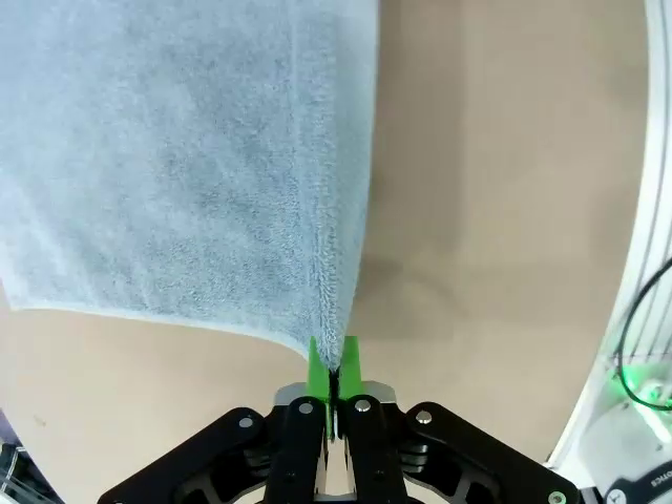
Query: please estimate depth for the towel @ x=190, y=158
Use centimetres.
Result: About 17cm.
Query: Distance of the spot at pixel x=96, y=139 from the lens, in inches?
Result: About 7in.
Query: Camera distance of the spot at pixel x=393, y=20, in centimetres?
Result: About 14cm.
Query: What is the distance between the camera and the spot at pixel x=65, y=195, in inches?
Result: About 8in.
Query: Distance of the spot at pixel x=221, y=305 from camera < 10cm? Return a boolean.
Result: False
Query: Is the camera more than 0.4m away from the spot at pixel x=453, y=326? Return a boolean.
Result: False
